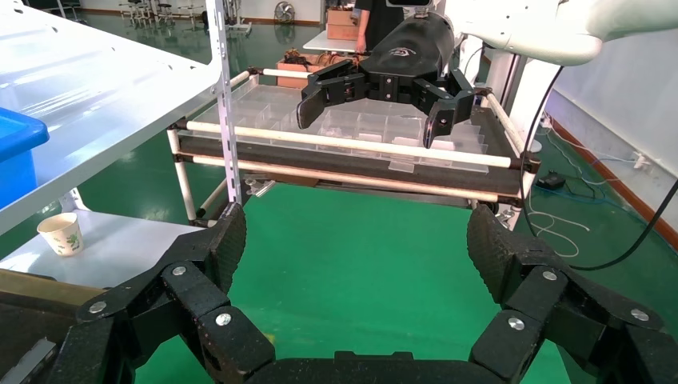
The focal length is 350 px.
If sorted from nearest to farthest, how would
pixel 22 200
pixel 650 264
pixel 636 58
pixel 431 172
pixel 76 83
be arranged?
pixel 22 200, pixel 76 83, pixel 431 172, pixel 650 264, pixel 636 58

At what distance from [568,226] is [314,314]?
2.038 m

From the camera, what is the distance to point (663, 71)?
2127 mm

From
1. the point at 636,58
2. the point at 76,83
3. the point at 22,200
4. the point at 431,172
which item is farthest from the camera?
the point at 636,58

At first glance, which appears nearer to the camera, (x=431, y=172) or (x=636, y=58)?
(x=431, y=172)

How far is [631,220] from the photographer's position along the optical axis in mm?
2127

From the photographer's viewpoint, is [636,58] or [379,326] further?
[636,58]

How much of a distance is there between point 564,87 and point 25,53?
3.705 meters

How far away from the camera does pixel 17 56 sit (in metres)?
0.542

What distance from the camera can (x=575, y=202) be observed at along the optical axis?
2263 millimetres

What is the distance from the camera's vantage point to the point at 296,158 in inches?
41.52

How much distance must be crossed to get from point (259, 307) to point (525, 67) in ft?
5.165

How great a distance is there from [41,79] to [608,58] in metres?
3.353

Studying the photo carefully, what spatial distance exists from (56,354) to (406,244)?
24.46 inches

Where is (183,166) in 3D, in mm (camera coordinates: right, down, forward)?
(-531, -103, 1179)

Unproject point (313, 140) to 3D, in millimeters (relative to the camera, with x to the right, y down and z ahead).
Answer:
(-75, -162, 1012)

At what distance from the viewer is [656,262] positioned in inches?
72.57

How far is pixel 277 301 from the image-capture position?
580 mm

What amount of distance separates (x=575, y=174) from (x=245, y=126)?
8.231 feet

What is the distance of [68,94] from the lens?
0.499m

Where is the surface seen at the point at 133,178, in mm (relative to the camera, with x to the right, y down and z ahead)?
(-1384, -117, 2315)

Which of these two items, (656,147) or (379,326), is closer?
(379,326)

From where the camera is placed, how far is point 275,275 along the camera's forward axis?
0.625m
